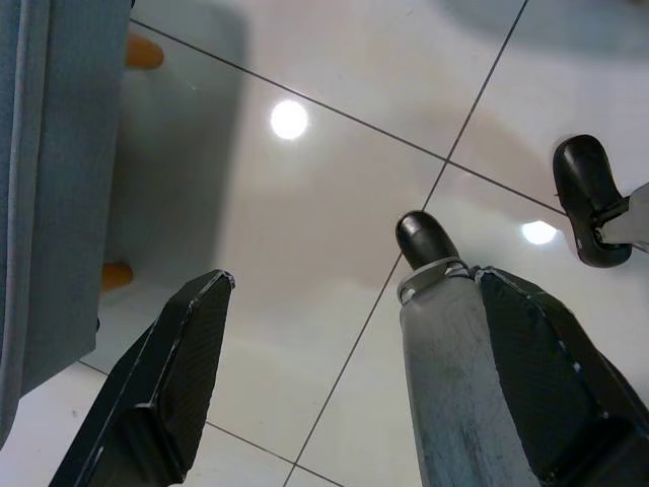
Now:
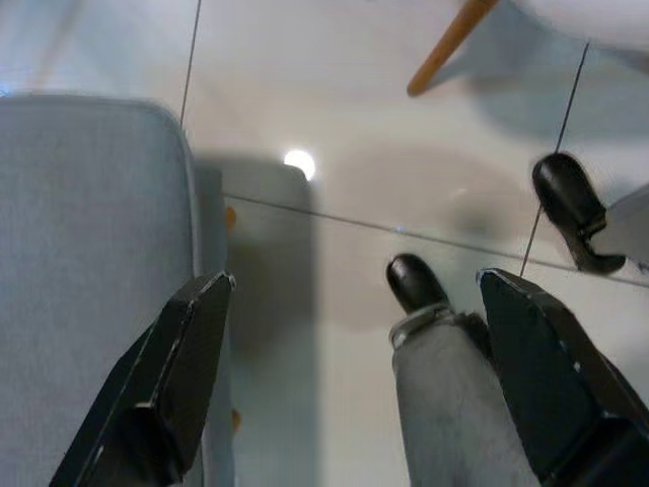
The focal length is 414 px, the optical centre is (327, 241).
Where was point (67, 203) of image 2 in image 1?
out of view
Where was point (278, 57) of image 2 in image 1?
out of view
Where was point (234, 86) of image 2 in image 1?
out of view
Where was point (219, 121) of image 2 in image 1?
out of view
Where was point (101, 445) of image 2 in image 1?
on the gripper
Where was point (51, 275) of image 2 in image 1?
out of view
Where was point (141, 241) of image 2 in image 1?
out of view
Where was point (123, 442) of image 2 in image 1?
on the gripper
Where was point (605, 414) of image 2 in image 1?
on the gripper
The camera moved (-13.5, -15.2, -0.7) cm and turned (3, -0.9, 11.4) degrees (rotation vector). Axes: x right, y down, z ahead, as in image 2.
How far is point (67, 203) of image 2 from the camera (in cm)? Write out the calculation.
In image 1: out of view, so can't triangulate
Depth by eye ≈ 37.2 cm
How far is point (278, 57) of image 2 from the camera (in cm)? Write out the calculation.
In image 1: out of view, so can't triangulate
Depth by eye ≈ 71.0 cm
